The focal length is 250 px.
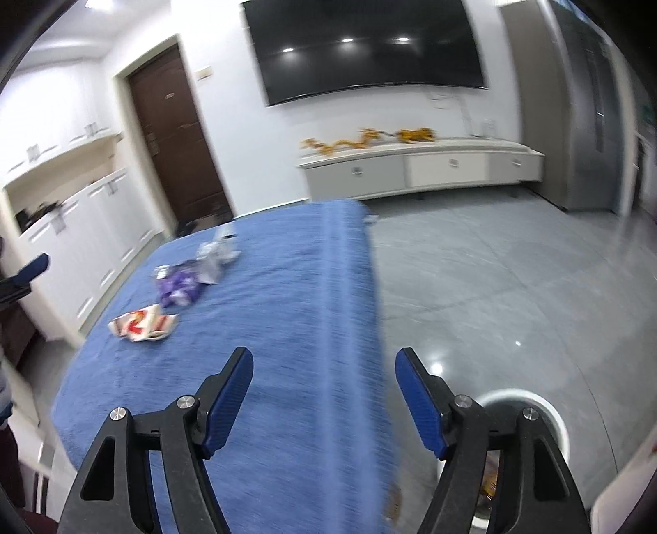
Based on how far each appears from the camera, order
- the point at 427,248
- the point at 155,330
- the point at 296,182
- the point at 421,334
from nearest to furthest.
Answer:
the point at 155,330, the point at 421,334, the point at 427,248, the point at 296,182

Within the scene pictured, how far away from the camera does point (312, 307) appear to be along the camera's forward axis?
12.00 inches

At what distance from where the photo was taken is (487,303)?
816 mm

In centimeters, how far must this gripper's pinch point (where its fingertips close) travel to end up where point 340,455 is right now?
10.2

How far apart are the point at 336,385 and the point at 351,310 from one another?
3.80 inches

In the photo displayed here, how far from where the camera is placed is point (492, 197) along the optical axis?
1479 millimetres

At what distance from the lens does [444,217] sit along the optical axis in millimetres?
1362

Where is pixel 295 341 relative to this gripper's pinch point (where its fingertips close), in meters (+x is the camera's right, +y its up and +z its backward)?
(-0.032, -0.024, -0.140)

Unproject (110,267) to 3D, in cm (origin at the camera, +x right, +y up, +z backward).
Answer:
(-181.0, 15.7, -156.1)

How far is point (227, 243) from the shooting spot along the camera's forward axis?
421mm

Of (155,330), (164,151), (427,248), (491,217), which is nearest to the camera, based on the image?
(155,330)

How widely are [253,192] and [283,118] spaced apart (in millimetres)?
585

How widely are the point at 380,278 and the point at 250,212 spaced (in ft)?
4.012

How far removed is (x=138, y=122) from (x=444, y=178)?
2.848 m

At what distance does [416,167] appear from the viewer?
4.447 feet

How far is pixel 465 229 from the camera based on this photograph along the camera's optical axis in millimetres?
1222

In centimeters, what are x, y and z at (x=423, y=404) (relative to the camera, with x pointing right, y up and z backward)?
(3.5, -4.2, -7.9)

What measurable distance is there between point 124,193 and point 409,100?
8.360 ft

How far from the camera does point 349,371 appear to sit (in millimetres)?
225

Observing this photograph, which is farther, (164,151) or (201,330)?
(164,151)

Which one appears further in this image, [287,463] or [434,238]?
[434,238]

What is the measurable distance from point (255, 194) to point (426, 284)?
4.491 ft

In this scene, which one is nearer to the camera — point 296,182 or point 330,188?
point 330,188

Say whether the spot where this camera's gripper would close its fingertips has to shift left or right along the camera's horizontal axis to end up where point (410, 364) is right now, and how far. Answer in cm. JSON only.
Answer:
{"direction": "right", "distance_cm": 3.4}

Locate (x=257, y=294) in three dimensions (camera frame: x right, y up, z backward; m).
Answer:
(-0.095, -0.012, -0.350)

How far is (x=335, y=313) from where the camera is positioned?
0.949 ft

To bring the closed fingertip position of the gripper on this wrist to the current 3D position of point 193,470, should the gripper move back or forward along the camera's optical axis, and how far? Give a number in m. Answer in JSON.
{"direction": "back", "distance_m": 0.085}
